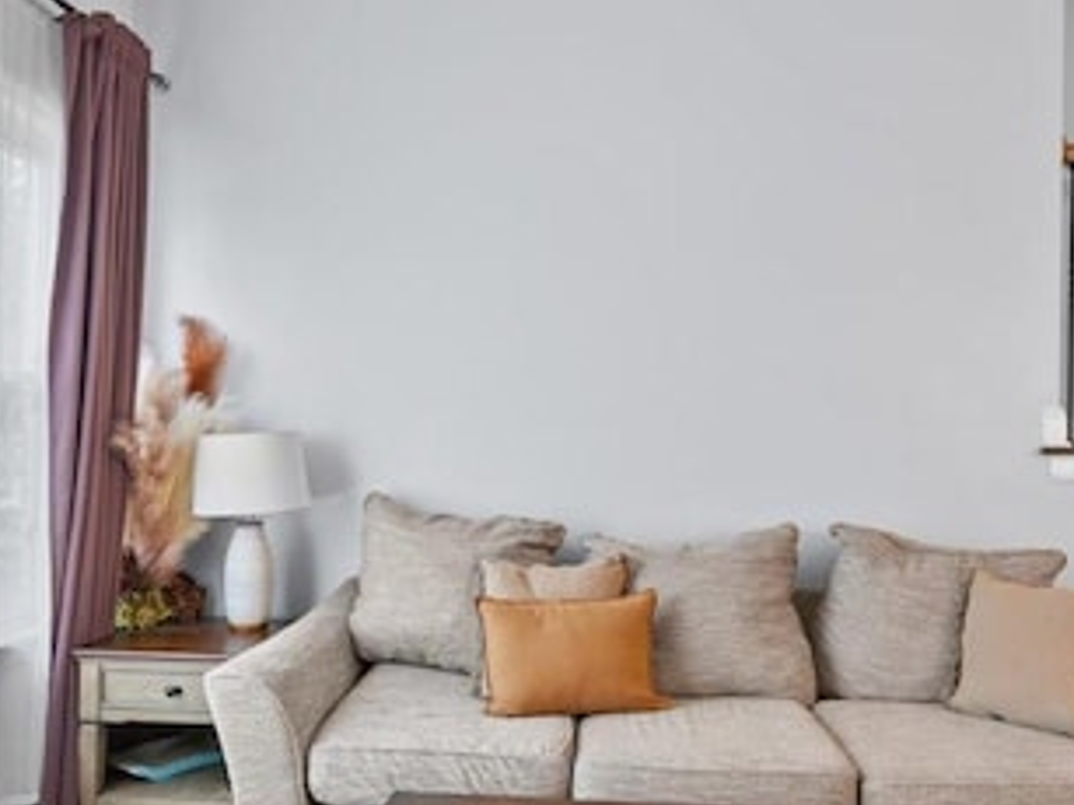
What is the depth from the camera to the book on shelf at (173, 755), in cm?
312.7
